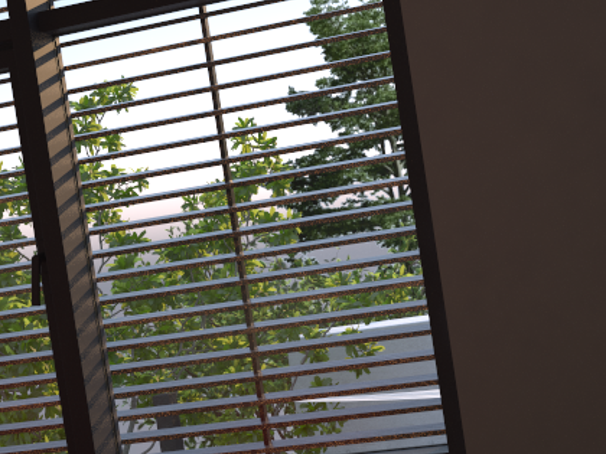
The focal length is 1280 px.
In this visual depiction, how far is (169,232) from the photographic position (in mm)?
3744

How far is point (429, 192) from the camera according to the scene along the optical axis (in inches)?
130

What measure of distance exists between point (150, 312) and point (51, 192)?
0.45 metres

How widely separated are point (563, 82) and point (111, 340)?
1539mm

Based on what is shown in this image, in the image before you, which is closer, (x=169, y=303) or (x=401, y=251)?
(x=401, y=251)

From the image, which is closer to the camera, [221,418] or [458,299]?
[458,299]

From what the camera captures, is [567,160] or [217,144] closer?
[567,160]

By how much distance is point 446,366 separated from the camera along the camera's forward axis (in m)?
3.35

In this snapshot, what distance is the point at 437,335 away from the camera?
3.35 m

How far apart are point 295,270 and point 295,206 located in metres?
0.18

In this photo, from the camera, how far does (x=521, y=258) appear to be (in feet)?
10.6

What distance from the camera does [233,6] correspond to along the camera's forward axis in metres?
3.66

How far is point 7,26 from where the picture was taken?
383 cm

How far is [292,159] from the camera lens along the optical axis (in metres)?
3.61

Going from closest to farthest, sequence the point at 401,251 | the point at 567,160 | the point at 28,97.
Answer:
the point at 567,160 < the point at 401,251 < the point at 28,97

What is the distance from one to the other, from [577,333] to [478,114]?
24.1 inches

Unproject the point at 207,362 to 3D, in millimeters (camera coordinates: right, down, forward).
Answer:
(-277, 394, 3715)

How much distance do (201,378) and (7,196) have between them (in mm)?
817

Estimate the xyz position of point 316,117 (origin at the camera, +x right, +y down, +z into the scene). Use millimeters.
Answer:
(40, -305, 3587)

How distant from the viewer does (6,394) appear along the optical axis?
3936 mm

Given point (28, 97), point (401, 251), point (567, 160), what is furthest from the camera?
point (28, 97)

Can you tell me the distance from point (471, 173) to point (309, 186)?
53 centimetres

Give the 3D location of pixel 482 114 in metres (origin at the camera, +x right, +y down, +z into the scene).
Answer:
(0.46, -0.29, 3.25)
